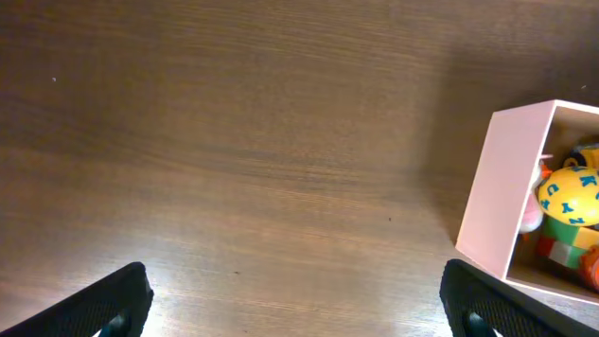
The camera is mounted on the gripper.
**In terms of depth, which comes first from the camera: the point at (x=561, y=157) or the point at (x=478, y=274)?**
point at (x=478, y=274)

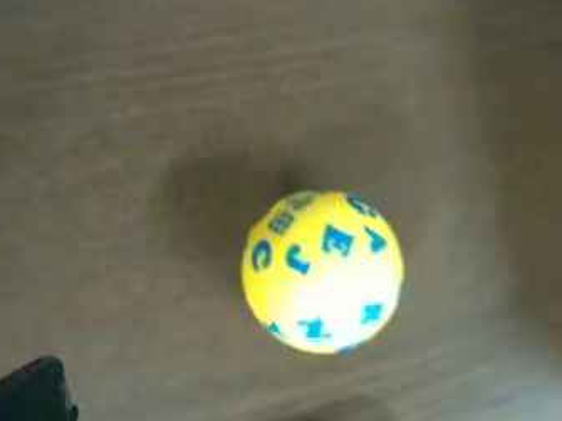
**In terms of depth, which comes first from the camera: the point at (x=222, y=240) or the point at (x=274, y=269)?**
point at (x=274, y=269)

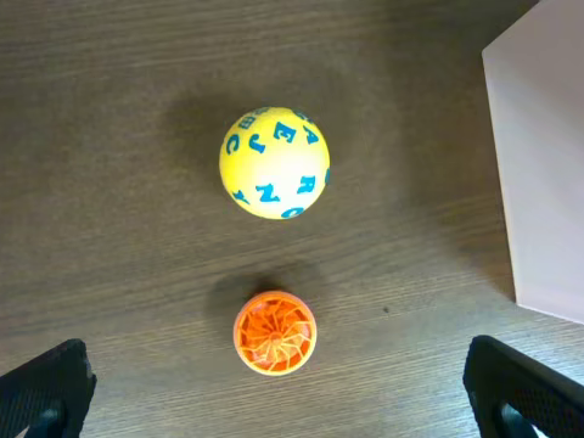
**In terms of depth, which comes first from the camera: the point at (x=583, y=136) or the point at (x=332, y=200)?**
point at (x=583, y=136)

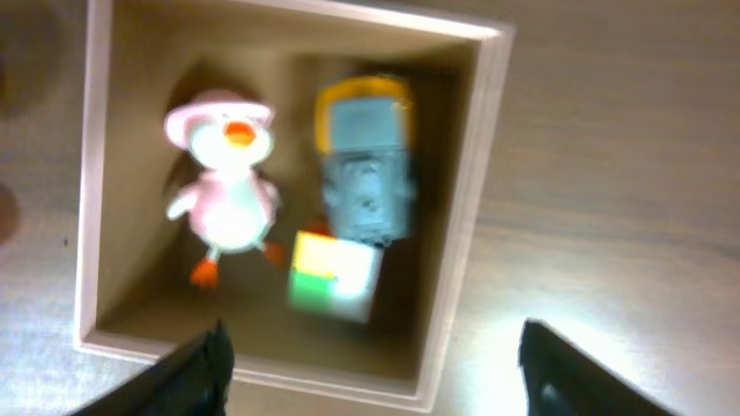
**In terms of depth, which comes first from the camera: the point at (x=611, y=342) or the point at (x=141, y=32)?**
point at (x=141, y=32)

